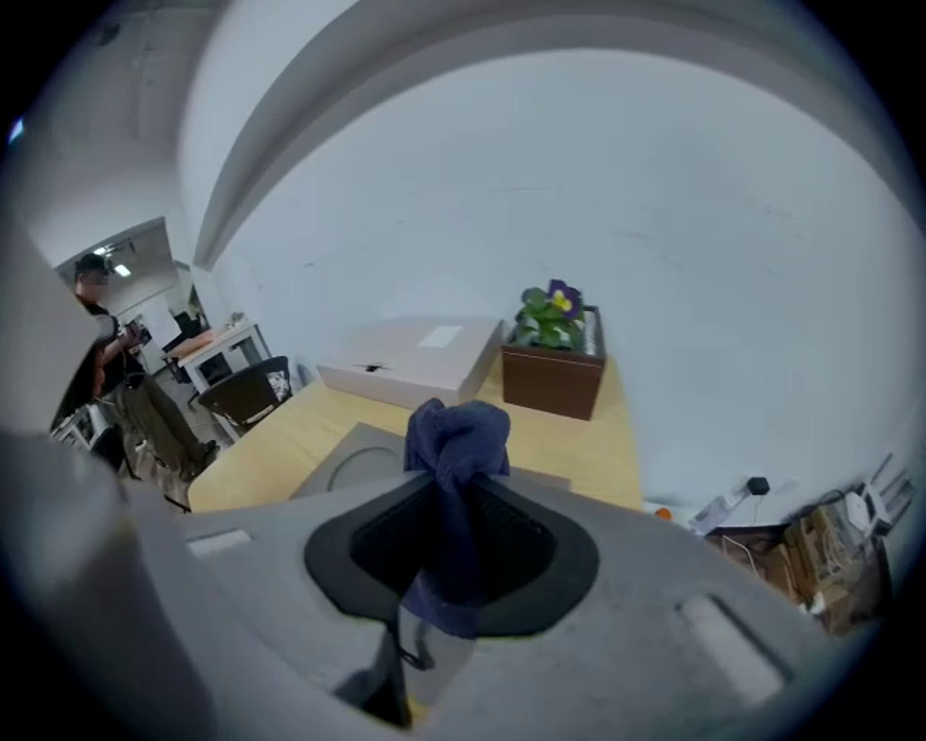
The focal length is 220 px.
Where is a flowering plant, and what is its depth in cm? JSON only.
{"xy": [551, 314], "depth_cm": 24.7}
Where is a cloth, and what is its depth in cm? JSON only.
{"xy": [457, 443], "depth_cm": 10.1}
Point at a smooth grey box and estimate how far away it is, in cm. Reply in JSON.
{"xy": [407, 361], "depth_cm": 34.5}
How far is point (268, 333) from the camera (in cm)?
115.3
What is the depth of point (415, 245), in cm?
45.1
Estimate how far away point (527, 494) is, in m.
0.08
